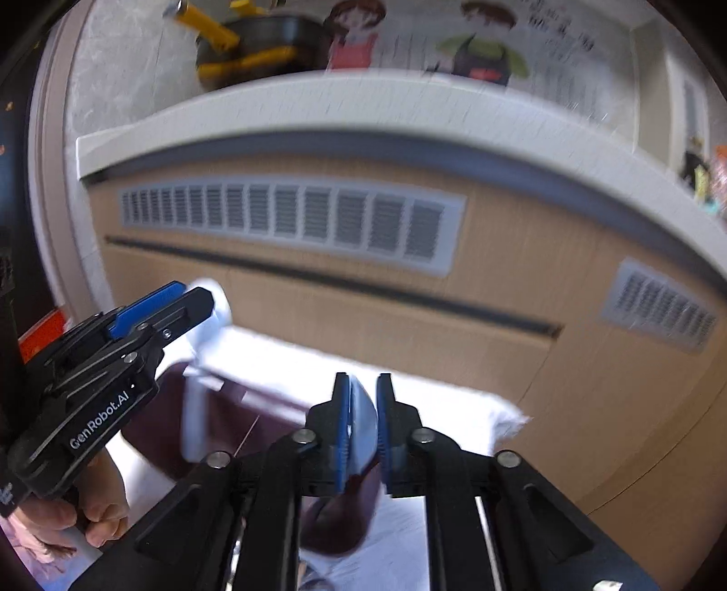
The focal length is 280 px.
[request] How far from the surface at (368, 245) is the surface at (561, 273)? In inches, please. Format: JSON
[reply] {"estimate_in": 8.2}
[request] How far from the surface at (380, 153) is the surface at (381, 352)? In inches, please. Format: JSON
[reply] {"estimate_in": 9.2}
[request] How far from the surface at (314, 91) is the surface at (507, 228)? In inches, please. Format: JSON
[reply] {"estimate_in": 8.8}
[request] Depth check: which is nearer the camera, the surface at (380, 153) or the surface at (368, 245)? Format: JSON
[reply] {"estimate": "surface at (380, 153)"}
[request] Of the two, the surface at (563, 216) and the surface at (381, 352), which one is farther back? Format: JSON
[reply] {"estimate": "surface at (381, 352)"}
[request] What distance separates the surface at (561, 273) from the camera? In inches, please. Format: JSON
[reply] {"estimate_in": 9.3}
